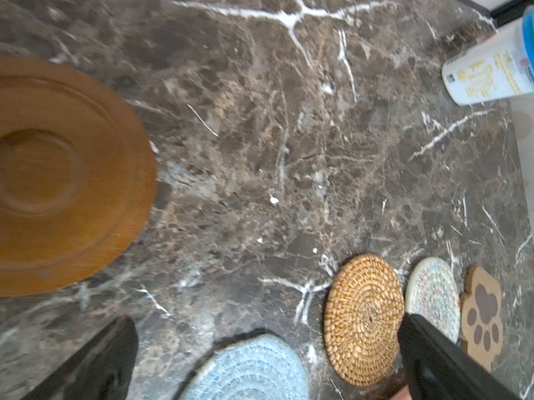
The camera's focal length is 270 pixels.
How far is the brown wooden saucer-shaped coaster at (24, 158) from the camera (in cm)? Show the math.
Actual span ~ 10.7 cm
Edge pixels: (23, 58), (23, 294)
Apparent span = 294 - 58 = 236 px
Distance = focal length * actual span / apparent span = 270 * 10.7 / 236 = 12.2 cm
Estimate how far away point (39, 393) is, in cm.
6.1
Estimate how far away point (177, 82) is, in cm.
18.1
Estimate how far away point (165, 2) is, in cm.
18.2
